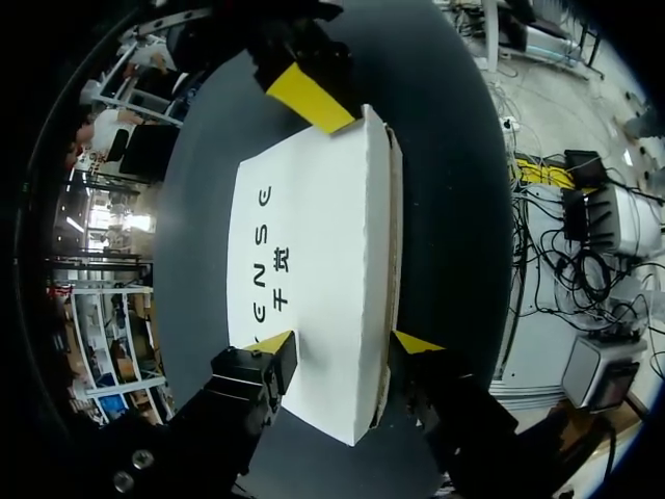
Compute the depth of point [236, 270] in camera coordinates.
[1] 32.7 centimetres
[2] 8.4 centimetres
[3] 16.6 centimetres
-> 3
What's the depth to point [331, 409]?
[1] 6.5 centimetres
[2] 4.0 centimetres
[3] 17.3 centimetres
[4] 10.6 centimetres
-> 4
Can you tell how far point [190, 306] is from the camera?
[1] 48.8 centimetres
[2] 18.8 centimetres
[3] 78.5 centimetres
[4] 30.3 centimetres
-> 4
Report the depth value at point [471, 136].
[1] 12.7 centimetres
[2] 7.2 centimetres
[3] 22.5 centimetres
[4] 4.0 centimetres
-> 1
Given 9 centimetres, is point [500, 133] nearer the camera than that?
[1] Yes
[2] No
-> 2
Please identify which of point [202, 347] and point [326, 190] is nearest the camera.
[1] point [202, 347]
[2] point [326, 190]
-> 2
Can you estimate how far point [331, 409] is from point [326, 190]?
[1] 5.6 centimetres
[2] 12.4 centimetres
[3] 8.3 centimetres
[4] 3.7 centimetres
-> 2
